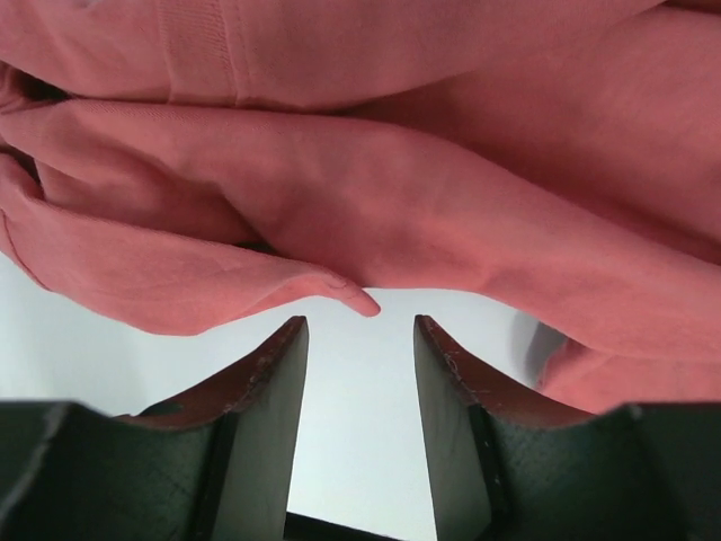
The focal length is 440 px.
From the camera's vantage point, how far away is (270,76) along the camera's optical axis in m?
0.13

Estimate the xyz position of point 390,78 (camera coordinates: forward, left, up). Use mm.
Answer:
(128, -9, 56)

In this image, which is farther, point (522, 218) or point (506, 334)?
point (506, 334)

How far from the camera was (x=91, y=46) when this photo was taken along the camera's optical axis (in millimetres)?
126

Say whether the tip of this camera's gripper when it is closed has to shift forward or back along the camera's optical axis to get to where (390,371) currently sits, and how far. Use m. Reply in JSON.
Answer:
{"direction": "forward", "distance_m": 0.081}

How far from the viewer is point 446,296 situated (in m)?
0.20

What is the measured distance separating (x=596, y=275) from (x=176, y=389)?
236 millimetres

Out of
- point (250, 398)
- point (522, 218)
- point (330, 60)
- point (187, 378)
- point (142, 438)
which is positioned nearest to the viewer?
point (142, 438)

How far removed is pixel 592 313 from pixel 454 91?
95 mm

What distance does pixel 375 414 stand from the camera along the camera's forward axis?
9.79 inches

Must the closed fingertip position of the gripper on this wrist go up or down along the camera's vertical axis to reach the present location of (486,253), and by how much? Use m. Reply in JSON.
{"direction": "up", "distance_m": 0.024}

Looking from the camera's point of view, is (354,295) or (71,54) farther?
(354,295)

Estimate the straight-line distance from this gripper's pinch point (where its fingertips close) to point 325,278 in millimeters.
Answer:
22

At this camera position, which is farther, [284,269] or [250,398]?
[284,269]

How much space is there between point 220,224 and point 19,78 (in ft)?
0.27

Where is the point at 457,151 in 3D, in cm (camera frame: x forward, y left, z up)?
(14.2, -3.2, 3.8)

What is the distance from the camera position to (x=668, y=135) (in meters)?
0.13

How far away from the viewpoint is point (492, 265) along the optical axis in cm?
17.3

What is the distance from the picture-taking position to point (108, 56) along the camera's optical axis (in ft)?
0.42

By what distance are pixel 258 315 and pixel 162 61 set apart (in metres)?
0.13

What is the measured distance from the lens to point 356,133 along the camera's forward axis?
143mm

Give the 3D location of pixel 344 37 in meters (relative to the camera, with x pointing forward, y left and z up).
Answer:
(0.116, 0.004, 0.062)

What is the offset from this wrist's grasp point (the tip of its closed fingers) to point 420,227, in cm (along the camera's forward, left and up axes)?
(1.6, -2.5, 3.4)

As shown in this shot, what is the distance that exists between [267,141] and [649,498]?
14.0 centimetres

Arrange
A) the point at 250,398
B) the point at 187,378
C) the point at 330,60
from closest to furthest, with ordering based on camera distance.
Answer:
the point at 250,398
the point at 330,60
the point at 187,378

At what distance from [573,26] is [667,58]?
3.4cm

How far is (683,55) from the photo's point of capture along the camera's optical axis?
123 mm
